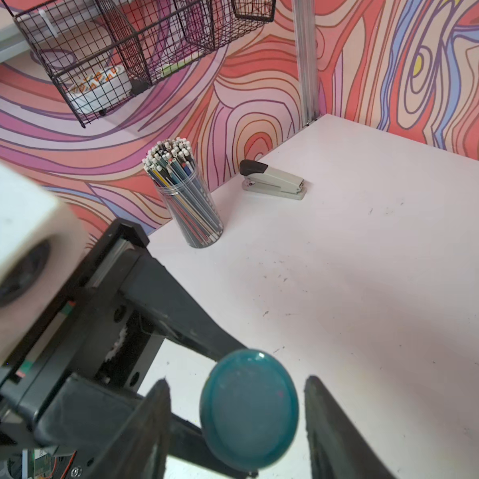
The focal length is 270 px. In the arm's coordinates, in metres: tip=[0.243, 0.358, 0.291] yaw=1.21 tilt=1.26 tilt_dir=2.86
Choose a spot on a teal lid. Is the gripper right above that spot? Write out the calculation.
Teal lid: at (248, 403)
Where the gripper would land: (241, 392)
Error right in the image: about 0.004 m
Error up in the image: about -0.005 m
Image right, in the arm's axes = (cos(yaw), sin(yaw)) = (cos(1.21), sin(1.21)) = (0.353, 0.936)
Image up, in the arm's axes = (-sin(yaw), cos(yaw)) = (-0.936, 0.353)
Move = error right * image right + error up * image up = 0.004 * (0.353, 0.936) + (-0.005) * (-0.936, 0.353) = (0.006, 0.002) m
New position = tip + move = (0.243, 0.358) + (0.006, 0.002) = (0.249, 0.360) m
Length of the move = sqrt(0.006^2 + 0.002^2) = 0.006 m
Lined up (within 0.02 m)? 0.006 < 0.02, so yes
